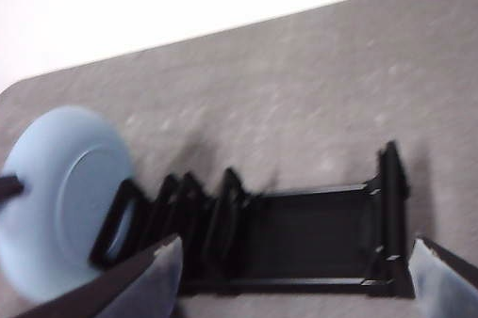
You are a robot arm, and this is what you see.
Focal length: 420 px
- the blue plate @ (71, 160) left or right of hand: left
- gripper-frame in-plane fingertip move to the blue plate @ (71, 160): 8.1 inches to the left; 2.6 inches down
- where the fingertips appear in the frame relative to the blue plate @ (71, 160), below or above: below
